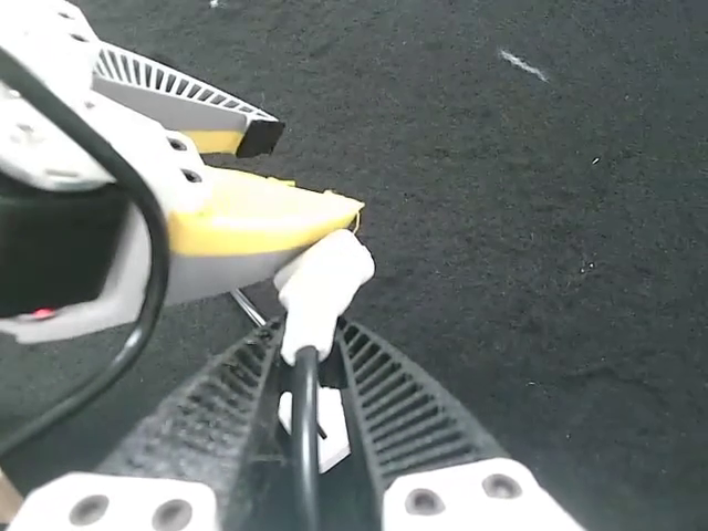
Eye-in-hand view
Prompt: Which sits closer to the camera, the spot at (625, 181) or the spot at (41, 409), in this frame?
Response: Looks like the spot at (41, 409).

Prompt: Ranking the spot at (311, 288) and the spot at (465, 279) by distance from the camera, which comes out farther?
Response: I'd go with the spot at (465, 279).

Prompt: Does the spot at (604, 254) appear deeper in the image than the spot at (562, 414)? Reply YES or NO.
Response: YES

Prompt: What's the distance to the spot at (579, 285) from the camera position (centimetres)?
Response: 22.6 cm, roughly.

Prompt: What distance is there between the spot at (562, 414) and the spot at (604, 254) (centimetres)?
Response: About 8.0 cm, straight-line.

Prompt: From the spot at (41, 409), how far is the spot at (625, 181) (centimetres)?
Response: My estimate is 28.6 cm.

